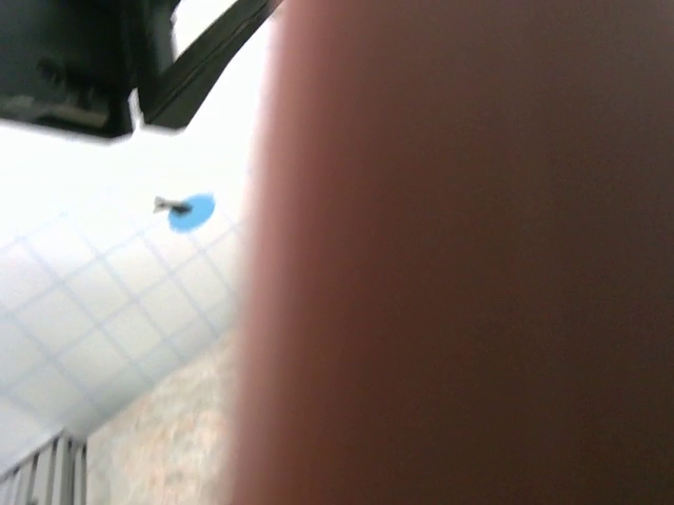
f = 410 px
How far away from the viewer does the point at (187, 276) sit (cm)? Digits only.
72
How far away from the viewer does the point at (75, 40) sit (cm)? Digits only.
14
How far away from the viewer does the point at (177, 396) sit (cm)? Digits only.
60
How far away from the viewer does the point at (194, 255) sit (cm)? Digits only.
72
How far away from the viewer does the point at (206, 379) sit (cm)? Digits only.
60
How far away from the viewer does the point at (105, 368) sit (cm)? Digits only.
67
